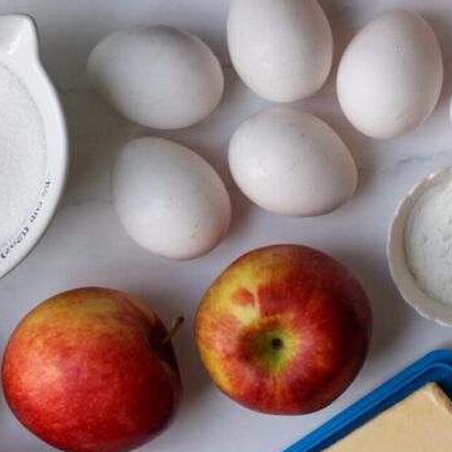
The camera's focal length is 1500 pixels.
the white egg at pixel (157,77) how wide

around 4.1 cm

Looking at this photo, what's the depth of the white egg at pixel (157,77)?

around 60.6 cm

